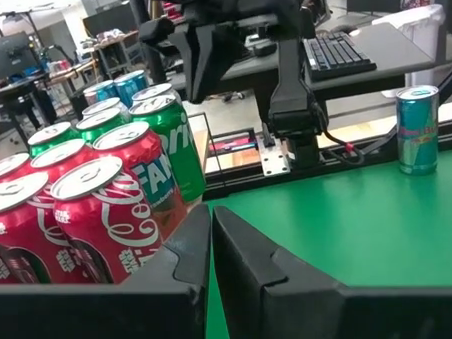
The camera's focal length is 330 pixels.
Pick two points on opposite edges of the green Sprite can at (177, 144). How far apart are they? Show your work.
Actual size ≈ 12.3 cm
Opposite edges: (148, 99), (204, 186)
Size in pixels = √((204 - 148)² + (186 - 99)²) = 103 px
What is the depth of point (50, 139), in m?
0.366
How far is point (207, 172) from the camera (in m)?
0.713
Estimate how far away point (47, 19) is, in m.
4.790
